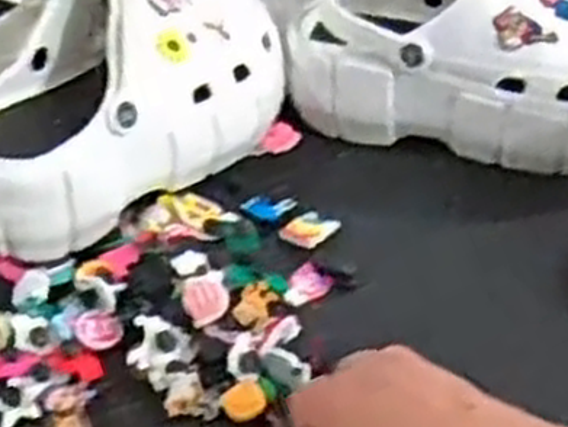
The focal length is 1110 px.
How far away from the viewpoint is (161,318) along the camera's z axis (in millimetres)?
580

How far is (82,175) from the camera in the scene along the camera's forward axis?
0.601 m

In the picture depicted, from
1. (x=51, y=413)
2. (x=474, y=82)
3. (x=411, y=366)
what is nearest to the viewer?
(x=411, y=366)

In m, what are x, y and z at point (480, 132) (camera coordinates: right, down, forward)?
(0.122, -0.051, 0.697)

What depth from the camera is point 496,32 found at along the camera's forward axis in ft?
2.193

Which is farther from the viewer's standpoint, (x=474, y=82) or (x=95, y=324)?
(x=474, y=82)

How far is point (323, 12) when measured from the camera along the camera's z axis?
0.710 metres

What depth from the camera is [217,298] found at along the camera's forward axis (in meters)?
0.584

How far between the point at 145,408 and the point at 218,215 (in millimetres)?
152

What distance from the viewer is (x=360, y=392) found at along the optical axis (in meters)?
0.434

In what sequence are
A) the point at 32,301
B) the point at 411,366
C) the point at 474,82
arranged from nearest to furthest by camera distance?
the point at 411,366
the point at 32,301
the point at 474,82

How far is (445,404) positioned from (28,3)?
0.389 meters

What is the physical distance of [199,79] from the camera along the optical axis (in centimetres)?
65.9

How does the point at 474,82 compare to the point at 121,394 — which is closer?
the point at 121,394

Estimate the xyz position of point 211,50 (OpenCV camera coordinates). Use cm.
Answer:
(-4.4, -10.0, 67.0)

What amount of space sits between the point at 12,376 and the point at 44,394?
0.074 feet

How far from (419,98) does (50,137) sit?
0.753 feet

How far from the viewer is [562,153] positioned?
69.3 cm

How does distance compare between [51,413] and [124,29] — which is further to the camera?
[124,29]

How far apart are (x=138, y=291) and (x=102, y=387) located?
0.062 metres

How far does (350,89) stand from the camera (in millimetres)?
702

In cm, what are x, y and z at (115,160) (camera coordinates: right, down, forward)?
(-9.5, -3.0, 61.9)

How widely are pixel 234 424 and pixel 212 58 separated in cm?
23.3
